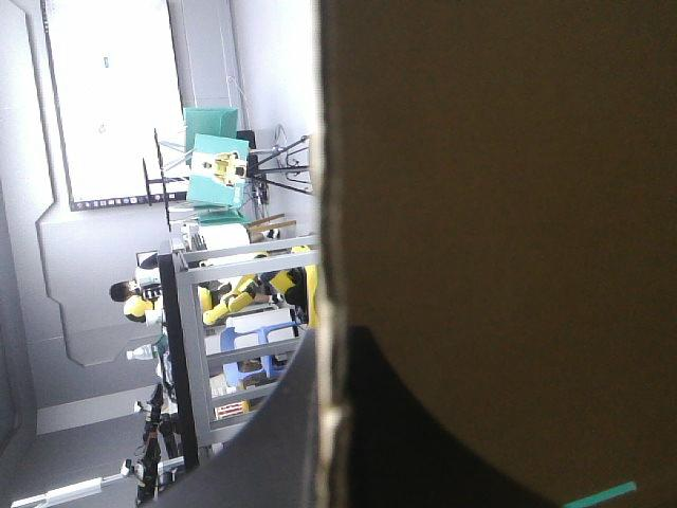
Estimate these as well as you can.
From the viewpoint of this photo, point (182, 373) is 1.6 meters away.
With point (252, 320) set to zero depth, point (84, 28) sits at 0.7 meters.
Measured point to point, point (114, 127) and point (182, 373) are 3.9 meters apart.
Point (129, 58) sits 5.0 meters from the camera.
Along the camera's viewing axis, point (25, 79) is 4.7 meters out.
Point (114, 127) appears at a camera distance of 4.9 meters.
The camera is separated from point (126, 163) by 4.9 meters.
